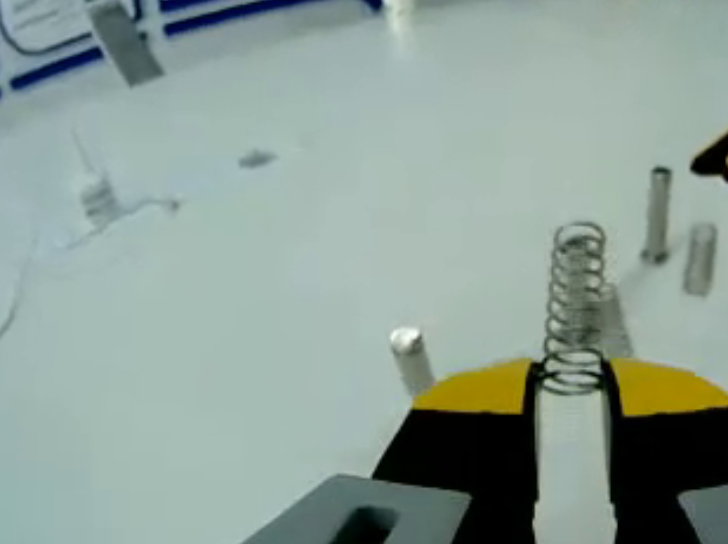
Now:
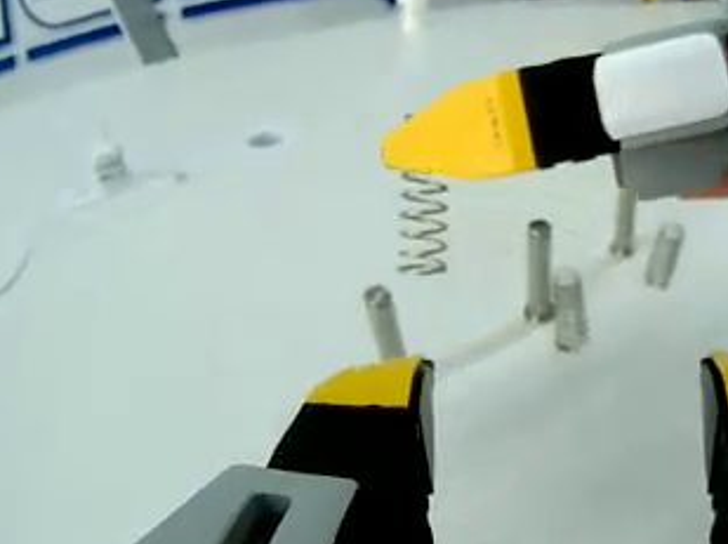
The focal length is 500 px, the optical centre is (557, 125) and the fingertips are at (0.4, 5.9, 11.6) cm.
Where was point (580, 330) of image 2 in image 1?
[623, 346]
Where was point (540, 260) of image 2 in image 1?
[566, 273]
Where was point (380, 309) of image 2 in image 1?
[411, 356]
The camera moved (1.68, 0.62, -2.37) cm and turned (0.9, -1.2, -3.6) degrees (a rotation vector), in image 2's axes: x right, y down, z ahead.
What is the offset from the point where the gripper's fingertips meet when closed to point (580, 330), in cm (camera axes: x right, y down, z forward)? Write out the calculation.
In image 1: (623, 346)
Lens distortion: significant, but it mostly cancels in the depth
Corrected for the turn = (623, 346) rotated by (-0.9, 1.2, 3.6) degrees = (620, 360)
Shift in x = 620 - 580 = 40 px
Pixels from centre = 620 - 557 = 63 px
Depth = (focal length * move right - pixels from centre * move ahead) / shift = (500 * 1.68 - 63 * (-2.37)) / 40 = (840 - (-149.31)) / 40 = 989.31 / 40 = 24.7 cm
Right of the camera: about 1.2 cm
Down from the camera: about 10.8 cm
From the fingertips = (right, down, depth) - fingertips = (1.2, 10.8, 24.7) - (0.4, 5.9, 11.6) = (0.8, 4.9, 13.1) cm
Is that point where the fingertips would close? no
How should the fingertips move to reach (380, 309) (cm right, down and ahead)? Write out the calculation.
In image 1: (411, 356)
Lens distortion: significant, but it mostly cancels in the depth
Corrected for the turn = (411, 356) rotated by (-0.9, 1.2, 3.6) degrees = (407, 355)
Shift in y = 355 - 309 = 46 px
Pixels from centre = 355 - 125 = 230 px
Depth = (focal length * move down - pixels from centre * move ahead) / shift = (500 * 0.62 - 230 * (-2.37)) / 46 = (310 - (-545.1)) / 46 = 855.1 / 46 = 18.6 cm
Right of the camera: about -7.3 cm
Down from the camera: about 7.6 cm
From the fingertips = (right, down, depth) - fingertips = (-7.3, 7.6, 18.6) - (0.4, 5.9, 11.6) = (-7.7, 1.7, 7.0) cm
Is that point where the fingertips would close? no
